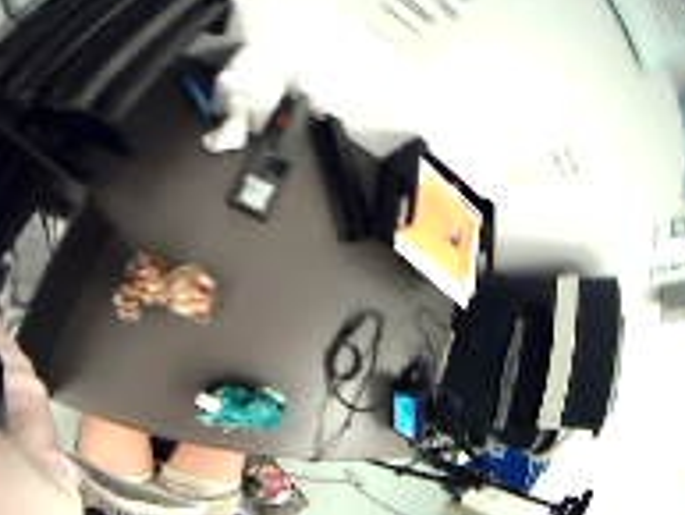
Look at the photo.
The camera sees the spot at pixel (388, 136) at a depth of 63 cm.
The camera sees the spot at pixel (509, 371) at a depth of 88 cm.
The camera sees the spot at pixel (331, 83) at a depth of 51 cm.
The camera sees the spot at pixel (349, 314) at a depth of 60 cm.
